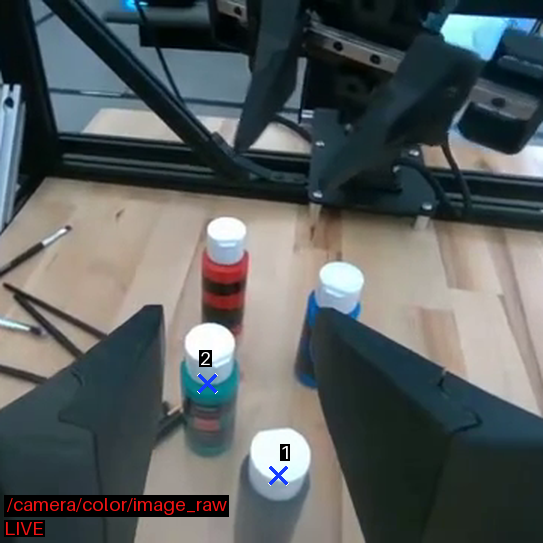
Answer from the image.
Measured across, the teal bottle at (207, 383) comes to 31 mm.
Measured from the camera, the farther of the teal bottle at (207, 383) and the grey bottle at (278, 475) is the teal bottle.
